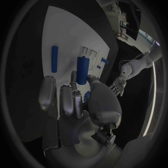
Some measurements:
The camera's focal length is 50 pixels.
I want to know how far the rod at (x=54, y=58) is from the spot at pixel (x=49, y=37).
0.041 meters.
how far between the spot at pixel (x=42, y=63) and the spot at pixel (x=86, y=46)
0.145 meters.
Please report the distance between the lens and the spot at pixel (x=86, y=46).
0.148 meters.
